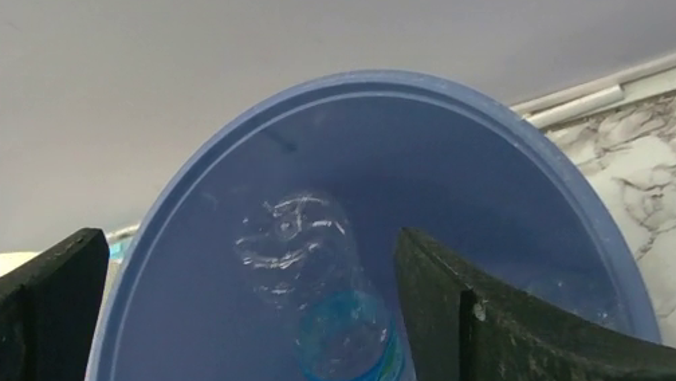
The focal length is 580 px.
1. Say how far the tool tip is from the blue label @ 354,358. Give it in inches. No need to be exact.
8 in.
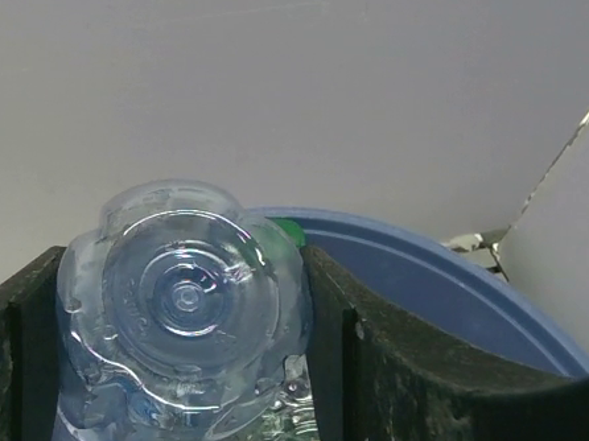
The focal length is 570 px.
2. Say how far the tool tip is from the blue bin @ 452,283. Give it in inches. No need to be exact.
6 in.
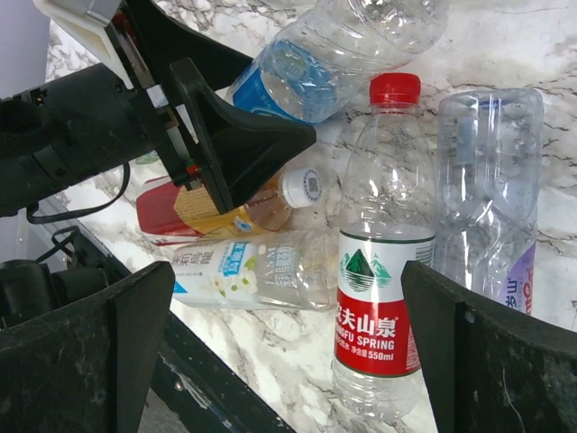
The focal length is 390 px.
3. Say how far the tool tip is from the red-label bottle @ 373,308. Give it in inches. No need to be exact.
5 in.
